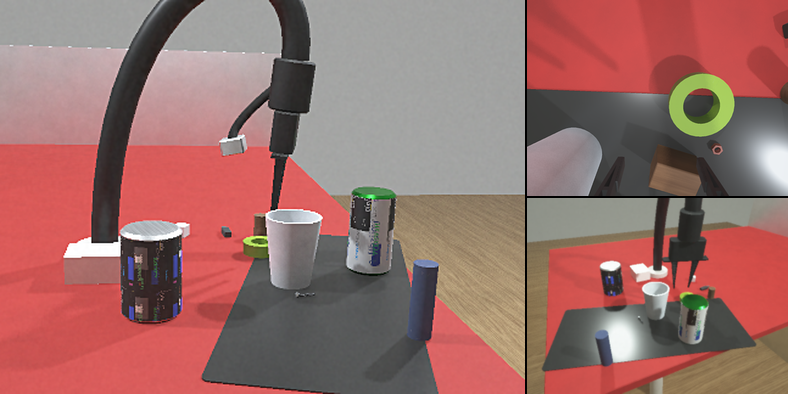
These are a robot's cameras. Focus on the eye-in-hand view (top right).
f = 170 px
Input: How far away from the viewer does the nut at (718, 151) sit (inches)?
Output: Depth: 6.9 inches.
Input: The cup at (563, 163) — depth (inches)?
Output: That's 4.6 inches.
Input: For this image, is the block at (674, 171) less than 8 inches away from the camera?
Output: yes
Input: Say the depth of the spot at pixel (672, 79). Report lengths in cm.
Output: 16.6 centimeters, roughly.
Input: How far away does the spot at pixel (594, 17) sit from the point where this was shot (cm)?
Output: Looks like 15.5 centimeters.
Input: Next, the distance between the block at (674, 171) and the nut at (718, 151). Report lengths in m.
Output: I'd say 0.057 meters.
